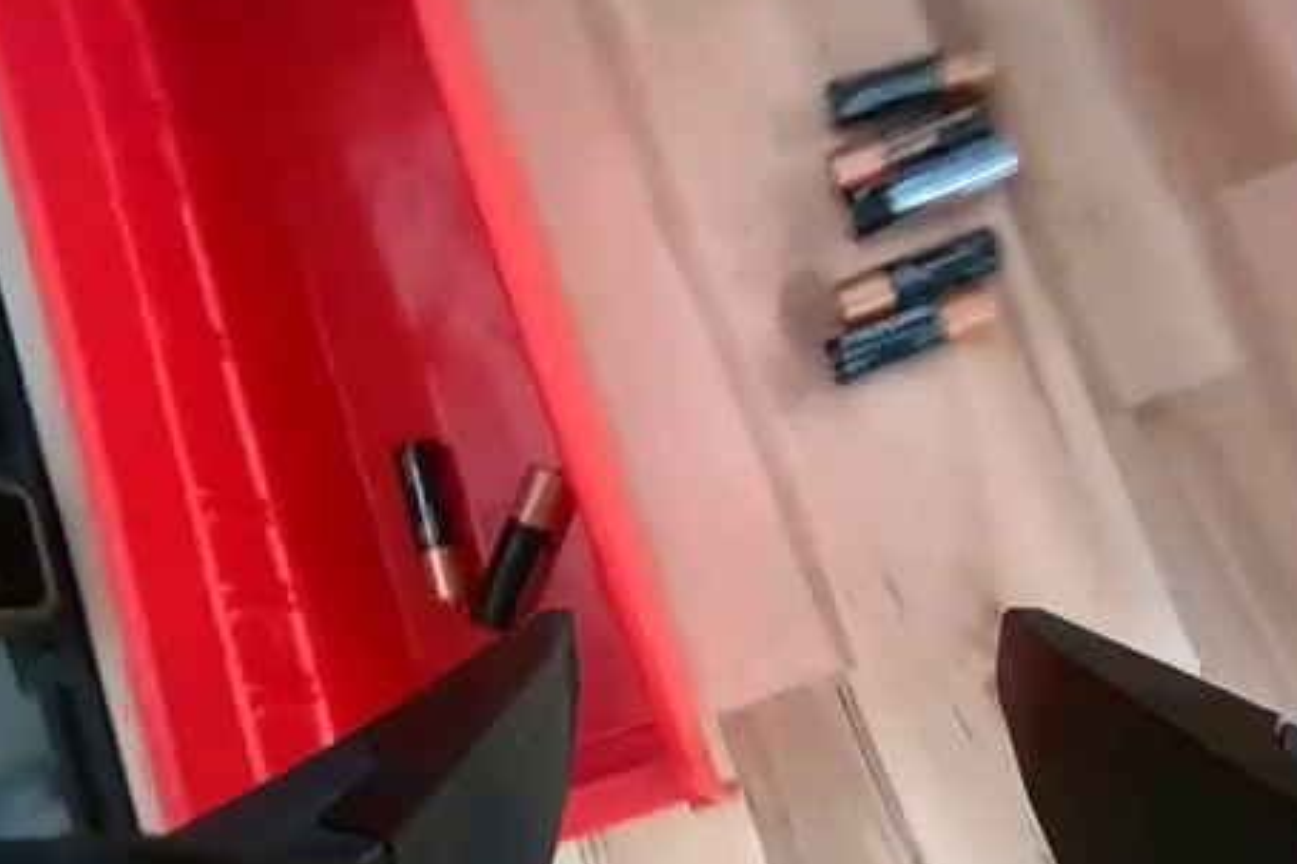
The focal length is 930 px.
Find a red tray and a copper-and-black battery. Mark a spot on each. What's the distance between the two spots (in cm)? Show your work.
Red tray: pixel (289, 246), depth: about 29.5 cm
Copper-and-black battery: pixel (962, 260), depth: about 26.3 cm
Gap across the image: about 20.7 cm
Depth gap = 29.5 - 26.3 = 3.2 cm
Total distance = sqrt(gap across the image^2 + depth gap^2) = sqrt(20.7^2 + 3.2^2) = 20.9 cm
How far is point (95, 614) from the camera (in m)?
0.292
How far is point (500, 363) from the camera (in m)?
0.286
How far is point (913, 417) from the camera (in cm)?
27.1
